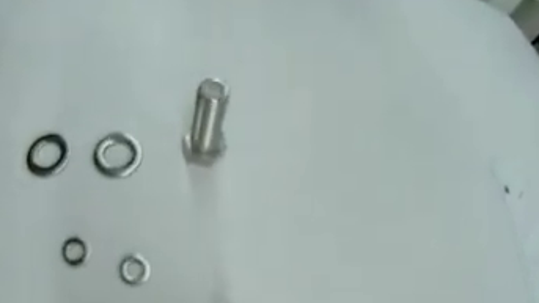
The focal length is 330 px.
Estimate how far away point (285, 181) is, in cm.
24.1
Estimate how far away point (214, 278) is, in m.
0.21
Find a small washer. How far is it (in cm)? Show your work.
Position in the image: (118, 138)
Opposite edges: (101, 171), (135, 138)
Size in pixels = sqrt((135 - 101)^2 + (171 - 138)^2) = 47 px
True size: about 3.4 cm
Distance from the camera = focal length * true size / size in pixels = 330 * 3.4 / 47 = 23.9 cm
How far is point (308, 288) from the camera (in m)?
0.21
